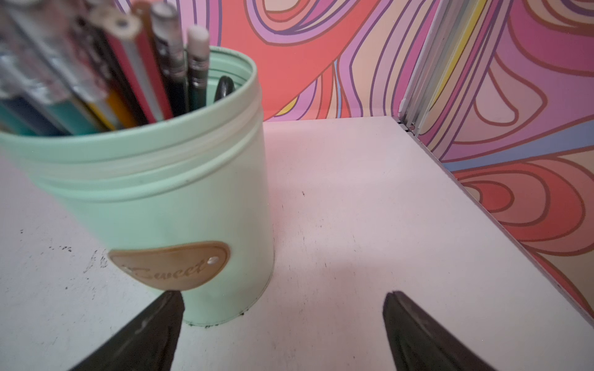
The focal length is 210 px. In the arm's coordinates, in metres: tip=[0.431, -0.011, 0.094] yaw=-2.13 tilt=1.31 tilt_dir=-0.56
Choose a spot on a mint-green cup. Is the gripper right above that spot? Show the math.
Mint-green cup: at (161, 184)
Where the gripper would land: (285, 353)
Offset right in the image ≈ -0.046 m
Offset up in the image ≈ 0.016 m
Image right, in the arm's axes = (cos(yaw), sin(yaw)) = (cos(-2.13), sin(-2.13)) = (-0.531, -0.848)
Image up, in the arm's axes = (-sin(yaw), cos(yaw)) = (0.848, -0.531)
Move = offset right × image right + offset up × image up = -0.046 × (-0.531, -0.848) + 0.016 × (0.848, -0.531) = (0.038, 0.031) m
New position = tip + move = (0.431, -0.011) + (0.038, 0.031) = (0.469, 0.020) m
Distance to move = √(0.038² + 0.031²) = 0.049 m
Lined up (within 0.02 m)? 0.049 ≥ 0.02, so no
